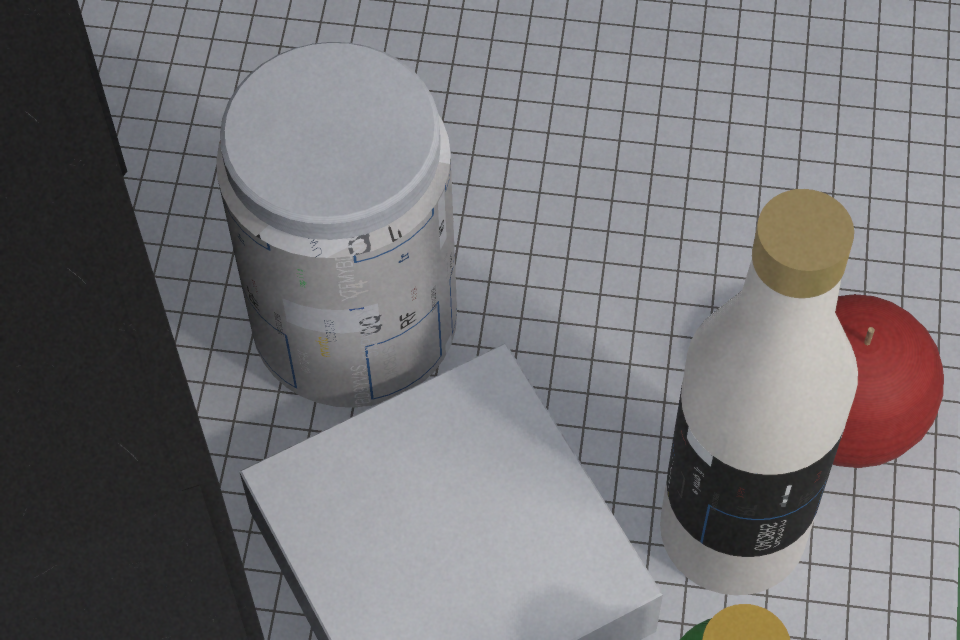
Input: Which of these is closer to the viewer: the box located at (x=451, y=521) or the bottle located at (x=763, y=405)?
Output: bottle
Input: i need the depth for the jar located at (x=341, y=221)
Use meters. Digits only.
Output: 0.739
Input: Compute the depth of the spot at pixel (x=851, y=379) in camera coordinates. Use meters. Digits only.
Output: 0.707
